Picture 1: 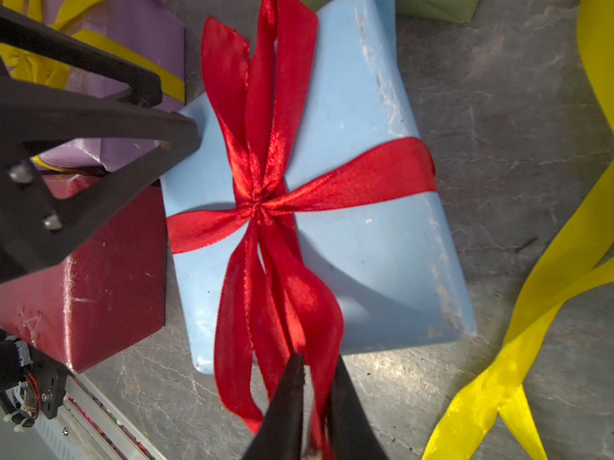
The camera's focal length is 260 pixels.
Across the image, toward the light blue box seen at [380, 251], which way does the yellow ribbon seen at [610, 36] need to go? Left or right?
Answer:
left
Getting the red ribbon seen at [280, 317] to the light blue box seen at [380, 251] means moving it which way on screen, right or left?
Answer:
right
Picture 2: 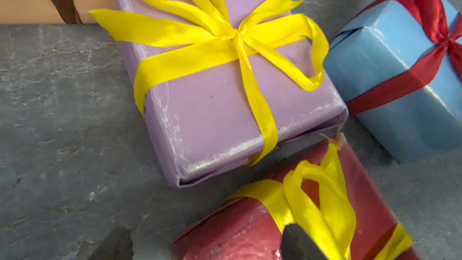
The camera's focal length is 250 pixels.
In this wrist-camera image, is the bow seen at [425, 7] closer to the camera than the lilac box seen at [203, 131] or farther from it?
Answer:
farther
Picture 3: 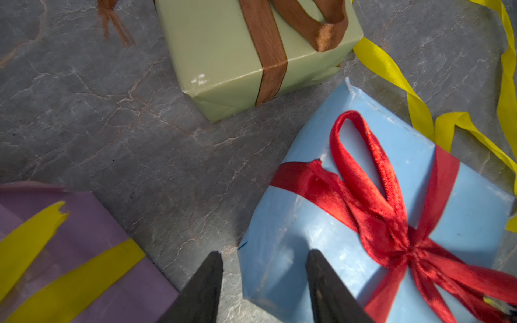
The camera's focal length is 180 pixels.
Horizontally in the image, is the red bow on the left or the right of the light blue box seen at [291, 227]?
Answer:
right
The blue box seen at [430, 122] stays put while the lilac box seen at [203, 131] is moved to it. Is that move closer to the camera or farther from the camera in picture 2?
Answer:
farther
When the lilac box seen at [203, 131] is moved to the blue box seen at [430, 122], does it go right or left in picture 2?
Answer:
right
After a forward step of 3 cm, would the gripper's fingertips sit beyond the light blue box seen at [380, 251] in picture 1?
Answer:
yes
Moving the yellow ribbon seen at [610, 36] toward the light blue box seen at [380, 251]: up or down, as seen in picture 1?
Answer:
down
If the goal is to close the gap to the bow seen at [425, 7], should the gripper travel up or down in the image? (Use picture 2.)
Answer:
up
